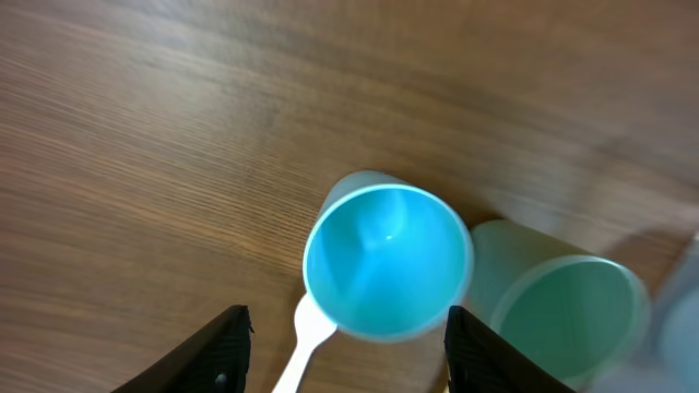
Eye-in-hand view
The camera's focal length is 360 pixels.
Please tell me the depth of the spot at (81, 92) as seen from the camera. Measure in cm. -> around 21.2 cm
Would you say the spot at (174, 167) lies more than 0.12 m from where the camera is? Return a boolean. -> true
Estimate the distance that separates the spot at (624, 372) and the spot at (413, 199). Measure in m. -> around 0.250 m
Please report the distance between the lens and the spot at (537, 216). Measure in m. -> around 0.254 m
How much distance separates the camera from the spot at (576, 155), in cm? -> around 24.4 cm
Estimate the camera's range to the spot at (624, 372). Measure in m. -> around 0.295 m
